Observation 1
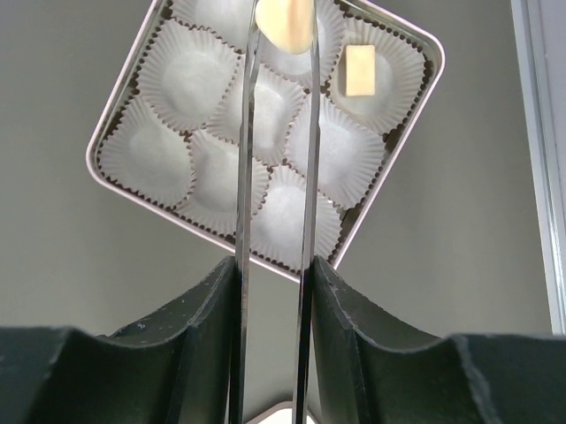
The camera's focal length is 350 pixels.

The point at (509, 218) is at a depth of 29.6 centimetres.
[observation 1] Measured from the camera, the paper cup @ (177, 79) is 24.4 centimetres away.
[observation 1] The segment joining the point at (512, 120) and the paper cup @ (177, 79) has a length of 27.0 centimetres.
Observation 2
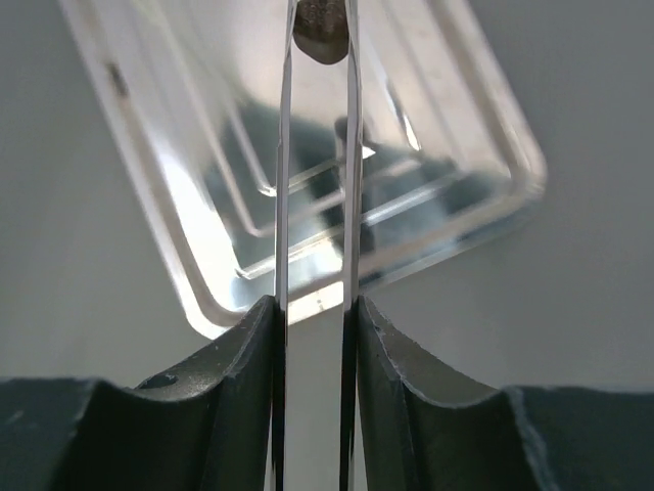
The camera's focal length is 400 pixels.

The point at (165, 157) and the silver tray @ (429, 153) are 19.1 centimetres apart.
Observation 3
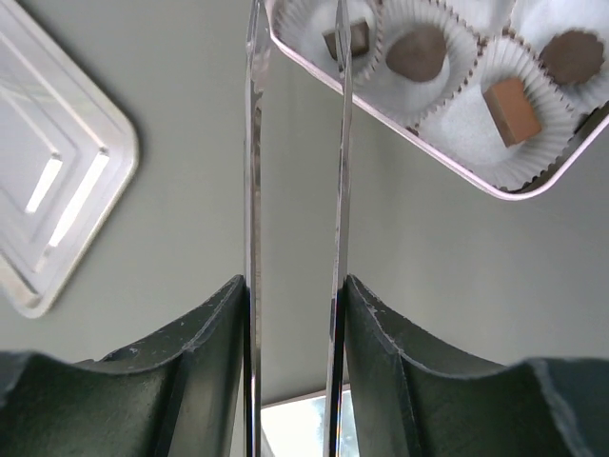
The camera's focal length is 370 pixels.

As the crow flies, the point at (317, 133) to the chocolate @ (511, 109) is 12.5 centimetres.
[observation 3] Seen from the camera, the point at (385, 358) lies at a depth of 7.4 centimetres.
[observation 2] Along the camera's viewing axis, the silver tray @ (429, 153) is 26.9 centimetres out.
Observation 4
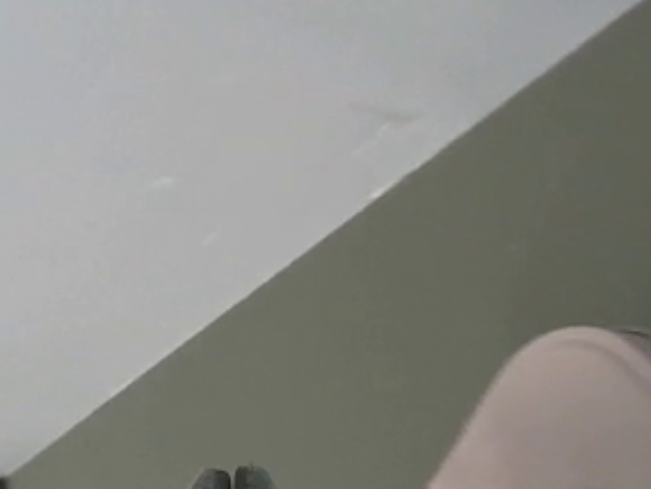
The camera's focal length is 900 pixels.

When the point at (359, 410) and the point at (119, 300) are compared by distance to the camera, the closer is the point at (359, 410).
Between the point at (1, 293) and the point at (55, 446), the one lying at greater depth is the point at (55, 446).
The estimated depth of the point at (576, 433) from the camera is 13.8 centimetres.
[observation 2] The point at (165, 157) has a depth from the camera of 29.6 centimetres.
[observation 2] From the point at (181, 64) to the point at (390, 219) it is 19.3 centimetres.
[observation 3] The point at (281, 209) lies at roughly 28.9 centimetres from the camera.
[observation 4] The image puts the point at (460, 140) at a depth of 27.2 centimetres.
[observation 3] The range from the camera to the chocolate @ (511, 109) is 20.3 centimetres.
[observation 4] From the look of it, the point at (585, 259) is 22.1 centimetres from the camera.
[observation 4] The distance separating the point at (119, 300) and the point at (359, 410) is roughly 12.8 centimetres.
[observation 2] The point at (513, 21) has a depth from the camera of 26.2 centimetres.
